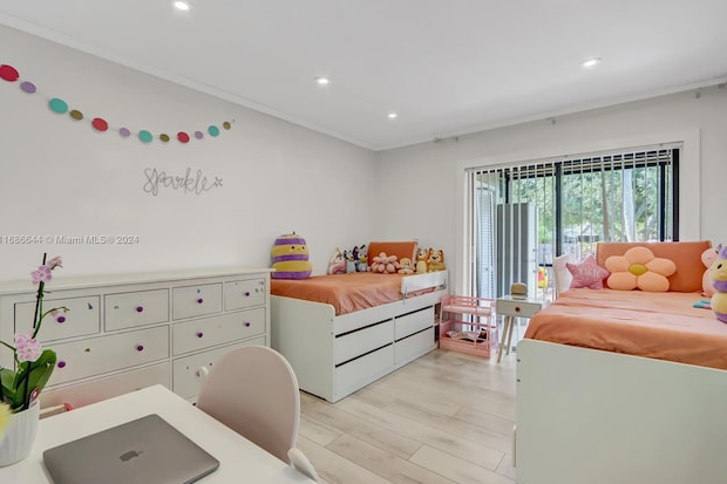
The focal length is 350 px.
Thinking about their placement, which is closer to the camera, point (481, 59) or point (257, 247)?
point (481, 59)

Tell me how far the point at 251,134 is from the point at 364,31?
1.50 m

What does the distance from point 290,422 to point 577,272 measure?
2.61 m

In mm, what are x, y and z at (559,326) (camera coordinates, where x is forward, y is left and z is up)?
(1582, -878, -377)

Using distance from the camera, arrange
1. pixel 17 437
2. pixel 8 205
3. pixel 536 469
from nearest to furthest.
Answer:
pixel 17 437 < pixel 536 469 < pixel 8 205

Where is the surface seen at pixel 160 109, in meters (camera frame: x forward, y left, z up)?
(2.52, 1.45, 0.95)

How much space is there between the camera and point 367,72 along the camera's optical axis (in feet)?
8.24

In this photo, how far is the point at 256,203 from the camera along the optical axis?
3151 mm

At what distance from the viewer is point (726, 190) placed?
2.62m

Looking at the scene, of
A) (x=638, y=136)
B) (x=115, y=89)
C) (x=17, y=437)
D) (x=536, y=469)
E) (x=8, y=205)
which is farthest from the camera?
(x=638, y=136)

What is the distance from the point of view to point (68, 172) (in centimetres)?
213

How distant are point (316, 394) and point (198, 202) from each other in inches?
67.5

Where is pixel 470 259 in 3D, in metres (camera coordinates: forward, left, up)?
(3.93, -1.19, -0.20)

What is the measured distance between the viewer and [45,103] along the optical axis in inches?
80.5

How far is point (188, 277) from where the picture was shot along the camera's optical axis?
2187 mm

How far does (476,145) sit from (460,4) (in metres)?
2.12

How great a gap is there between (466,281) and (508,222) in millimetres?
784

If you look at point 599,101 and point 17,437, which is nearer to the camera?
point 17,437

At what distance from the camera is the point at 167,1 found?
5.82 feet

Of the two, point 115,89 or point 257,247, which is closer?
point 115,89

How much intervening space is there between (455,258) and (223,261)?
238 cm

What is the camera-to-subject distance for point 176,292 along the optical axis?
2.17 m

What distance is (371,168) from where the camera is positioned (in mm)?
4527
